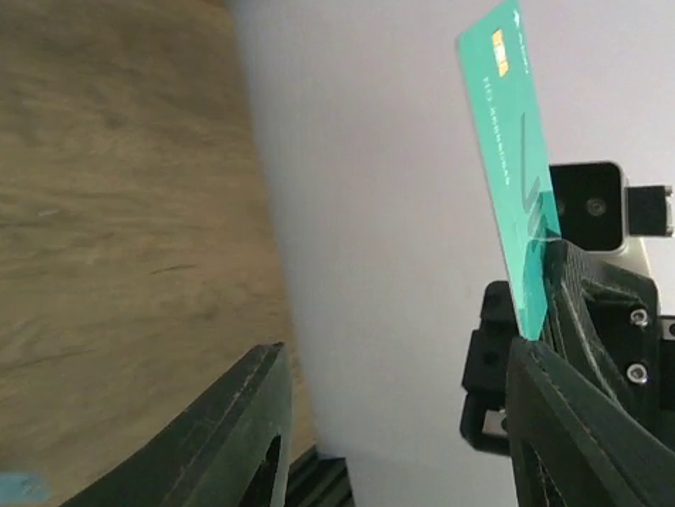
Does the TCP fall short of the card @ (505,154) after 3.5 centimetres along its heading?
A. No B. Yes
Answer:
B
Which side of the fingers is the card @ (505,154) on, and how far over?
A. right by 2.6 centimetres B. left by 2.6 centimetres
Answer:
A
